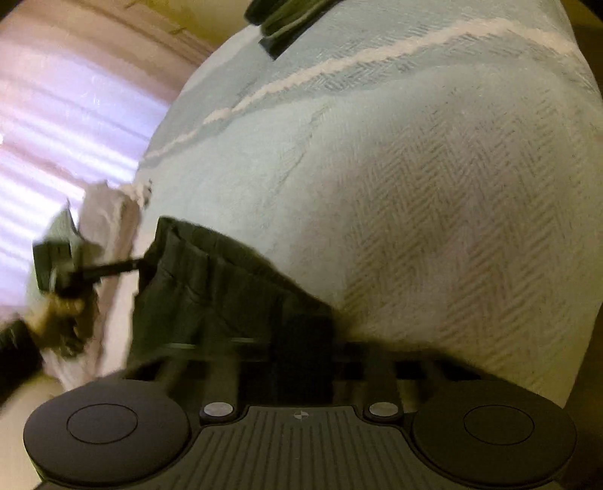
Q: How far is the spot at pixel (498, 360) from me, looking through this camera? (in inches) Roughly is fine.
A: 4 in
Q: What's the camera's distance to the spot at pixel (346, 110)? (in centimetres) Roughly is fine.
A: 24 cm
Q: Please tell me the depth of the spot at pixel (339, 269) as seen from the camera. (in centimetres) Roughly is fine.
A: 19 cm
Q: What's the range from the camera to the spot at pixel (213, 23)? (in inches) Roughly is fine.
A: 49 in
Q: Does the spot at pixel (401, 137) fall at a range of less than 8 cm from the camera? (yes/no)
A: no
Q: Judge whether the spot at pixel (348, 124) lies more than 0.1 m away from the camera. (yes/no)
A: yes
